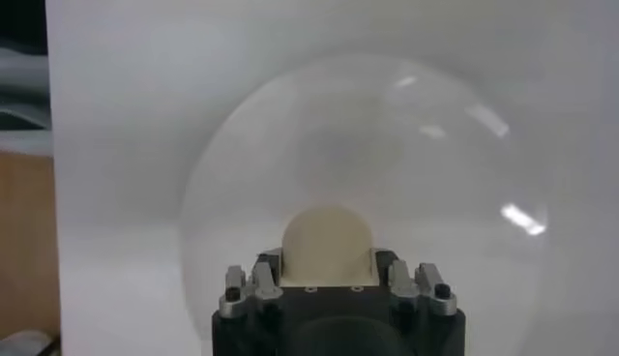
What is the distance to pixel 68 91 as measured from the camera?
0.845 ft

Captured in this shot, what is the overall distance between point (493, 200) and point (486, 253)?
48 mm

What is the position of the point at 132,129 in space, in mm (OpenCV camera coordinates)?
(-148, -43, 262)

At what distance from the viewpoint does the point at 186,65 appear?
26.4 cm

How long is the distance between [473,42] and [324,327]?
27.6cm

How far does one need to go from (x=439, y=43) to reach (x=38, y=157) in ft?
3.663

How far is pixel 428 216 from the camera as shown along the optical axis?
28.1 cm

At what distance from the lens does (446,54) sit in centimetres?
28.2

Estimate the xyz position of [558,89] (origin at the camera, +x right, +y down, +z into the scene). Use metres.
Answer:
(0.225, -0.085, 0.292)

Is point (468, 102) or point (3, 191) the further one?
point (3, 191)

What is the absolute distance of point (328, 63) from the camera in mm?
272

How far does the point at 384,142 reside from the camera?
0.275 m

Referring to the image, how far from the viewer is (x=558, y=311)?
11.73 inches

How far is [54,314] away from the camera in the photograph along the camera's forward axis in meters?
0.945

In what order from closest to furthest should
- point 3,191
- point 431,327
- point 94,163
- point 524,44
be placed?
1. point 431,327
2. point 94,163
3. point 524,44
4. point 3,191

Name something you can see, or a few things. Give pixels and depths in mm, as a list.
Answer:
- plate (406,146): 277 mm

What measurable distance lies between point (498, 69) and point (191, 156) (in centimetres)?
28.1

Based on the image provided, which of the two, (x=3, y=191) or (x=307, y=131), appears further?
(x=3, y=191)
